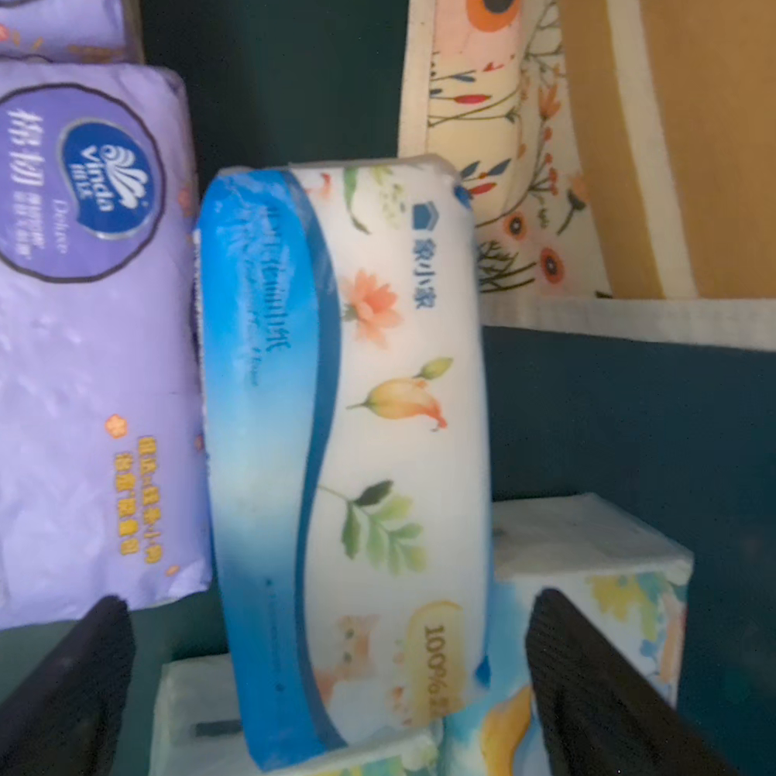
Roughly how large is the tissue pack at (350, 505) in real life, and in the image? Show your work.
Actual span: about 13.1 cm
Opposite edges: (329, 162), (365, 740)
Span in the image = sqrt((365 - 329)^2 + (740 - 162)^2) = 579 px
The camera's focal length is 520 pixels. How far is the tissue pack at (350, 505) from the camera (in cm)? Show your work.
Distance from the camera = focal length * actual span / span in the image = 520 * 13.1 / 579 = 11.8 cm
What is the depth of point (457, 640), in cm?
13.2
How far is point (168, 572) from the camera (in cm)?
14.0
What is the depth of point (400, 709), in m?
0.131
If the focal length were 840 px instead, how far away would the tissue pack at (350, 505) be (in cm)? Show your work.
Distance from the camera = focal length * actual span / span in the image = 840 * 13.1 / 579 = 19.0 cm
